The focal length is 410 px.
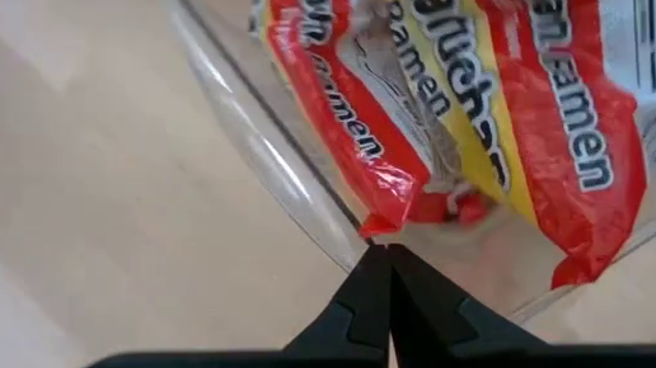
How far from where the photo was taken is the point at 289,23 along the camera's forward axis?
12.0 cm

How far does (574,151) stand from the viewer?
0.096 m

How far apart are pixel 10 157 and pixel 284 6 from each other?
0.693 ft

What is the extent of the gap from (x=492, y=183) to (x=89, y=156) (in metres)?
0.218

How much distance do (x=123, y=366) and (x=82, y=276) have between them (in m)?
0.232

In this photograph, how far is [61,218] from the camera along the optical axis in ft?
0.775

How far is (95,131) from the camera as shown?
0.236 m

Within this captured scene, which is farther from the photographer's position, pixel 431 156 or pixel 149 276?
pixel 149 276

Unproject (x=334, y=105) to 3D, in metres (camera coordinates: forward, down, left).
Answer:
(0.112, -0.021, -0.002)

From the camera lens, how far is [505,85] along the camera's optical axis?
100 millimetres

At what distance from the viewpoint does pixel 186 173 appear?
225 mm

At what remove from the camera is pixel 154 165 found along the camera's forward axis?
0.229 m

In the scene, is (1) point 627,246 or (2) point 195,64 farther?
(2) point 195,64

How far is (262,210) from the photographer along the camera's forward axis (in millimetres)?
216

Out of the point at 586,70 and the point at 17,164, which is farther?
the point at 17,164

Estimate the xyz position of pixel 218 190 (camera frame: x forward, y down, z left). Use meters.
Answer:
(0.221, 0.004, 0.058)

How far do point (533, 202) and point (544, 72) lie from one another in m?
0.031
